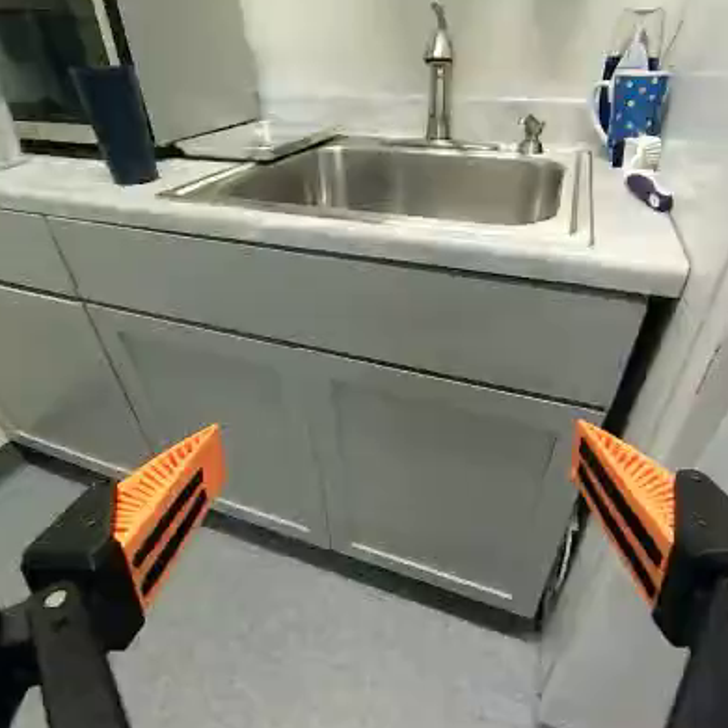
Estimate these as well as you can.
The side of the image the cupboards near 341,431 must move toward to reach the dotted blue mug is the right.
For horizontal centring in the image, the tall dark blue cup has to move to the right.
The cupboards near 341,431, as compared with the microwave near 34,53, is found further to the right in the image.
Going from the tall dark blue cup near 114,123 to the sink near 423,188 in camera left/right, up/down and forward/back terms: 49.1 centimetres right, 0.3 centimetres down and 29.0 centimetres forward.
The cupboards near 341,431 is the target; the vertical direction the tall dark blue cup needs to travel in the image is down.
